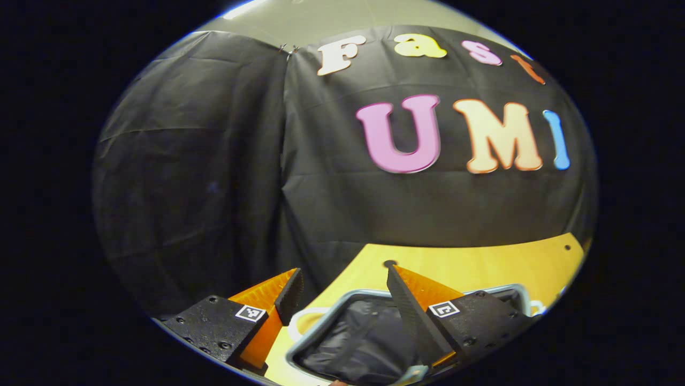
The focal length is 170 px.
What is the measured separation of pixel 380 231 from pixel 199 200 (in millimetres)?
740

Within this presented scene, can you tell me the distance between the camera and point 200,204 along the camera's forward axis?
0.463 meters

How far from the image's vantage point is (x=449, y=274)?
16.48 inches

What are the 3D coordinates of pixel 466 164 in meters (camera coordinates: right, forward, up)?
(0.443, 0.481, 0.130)

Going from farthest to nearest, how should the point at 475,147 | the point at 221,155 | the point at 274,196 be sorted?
the point at 274,196, the point at 221,155, the point at 475,147

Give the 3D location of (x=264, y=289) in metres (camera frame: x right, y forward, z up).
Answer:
(-0.052, 0.090, -0.070)

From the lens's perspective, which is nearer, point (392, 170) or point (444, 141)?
point (444, 141)

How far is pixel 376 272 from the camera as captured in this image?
1.704 feet

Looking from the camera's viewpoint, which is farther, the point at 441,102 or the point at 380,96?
the point at 380,96

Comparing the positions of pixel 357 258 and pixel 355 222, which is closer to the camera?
pixel 357 258

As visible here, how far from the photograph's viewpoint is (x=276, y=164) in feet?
2.443

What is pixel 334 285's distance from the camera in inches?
18.49

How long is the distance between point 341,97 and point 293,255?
0.867 meters

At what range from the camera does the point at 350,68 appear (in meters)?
0.575

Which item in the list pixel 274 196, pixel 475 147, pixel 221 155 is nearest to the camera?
pixel 475 147

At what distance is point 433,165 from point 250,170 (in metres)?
0.718

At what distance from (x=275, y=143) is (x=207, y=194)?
1.337 ft

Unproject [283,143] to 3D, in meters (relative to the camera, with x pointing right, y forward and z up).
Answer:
(-0.287, 0.765, 0.295)

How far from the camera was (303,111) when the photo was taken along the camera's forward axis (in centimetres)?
74.9

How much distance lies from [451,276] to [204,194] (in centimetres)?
89.9

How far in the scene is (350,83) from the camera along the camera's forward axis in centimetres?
60.1

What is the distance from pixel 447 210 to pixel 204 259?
953 mm

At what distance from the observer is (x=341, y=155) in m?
0.710
